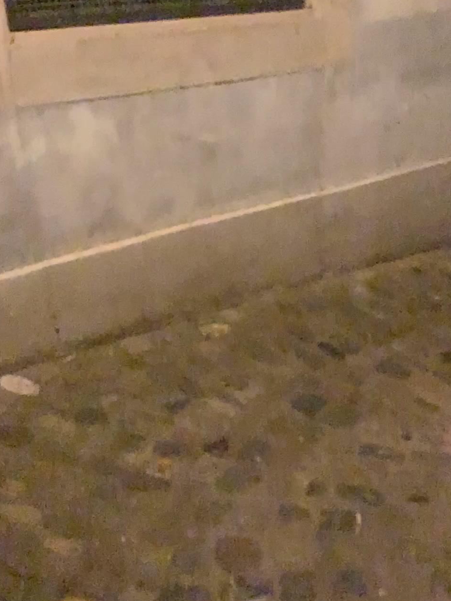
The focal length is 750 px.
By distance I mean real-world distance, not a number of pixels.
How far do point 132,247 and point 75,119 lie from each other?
0.44 metres

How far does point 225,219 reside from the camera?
8.47 ft

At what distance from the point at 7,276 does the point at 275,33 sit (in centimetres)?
117

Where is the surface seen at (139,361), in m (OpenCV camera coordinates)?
(-0.27, 0.19, 2.34)

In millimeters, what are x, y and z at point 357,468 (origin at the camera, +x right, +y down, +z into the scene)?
(333, 426, 1861)

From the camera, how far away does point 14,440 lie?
1993mm

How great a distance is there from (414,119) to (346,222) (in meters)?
0.51

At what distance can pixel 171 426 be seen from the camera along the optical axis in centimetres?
206

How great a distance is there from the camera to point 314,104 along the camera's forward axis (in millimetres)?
2664

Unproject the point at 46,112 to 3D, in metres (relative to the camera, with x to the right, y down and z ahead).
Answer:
(-0.49, -0.51, 2.09)

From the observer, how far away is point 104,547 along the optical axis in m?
1.67

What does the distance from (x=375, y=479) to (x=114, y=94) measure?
1302 mm

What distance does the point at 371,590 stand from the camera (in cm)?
151

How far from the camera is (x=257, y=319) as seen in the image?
8.56 ft

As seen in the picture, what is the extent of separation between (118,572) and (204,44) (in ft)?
5.12

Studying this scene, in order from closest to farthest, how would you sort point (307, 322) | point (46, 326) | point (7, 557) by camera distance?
point (7, 557) → point (46, 326) → point (307, 322)

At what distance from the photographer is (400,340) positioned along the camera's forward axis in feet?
8.12

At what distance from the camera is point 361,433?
2.00 metres

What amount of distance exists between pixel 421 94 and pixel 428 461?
5.48ft

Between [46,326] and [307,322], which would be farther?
[307,322]

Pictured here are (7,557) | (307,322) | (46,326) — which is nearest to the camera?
(7,557)
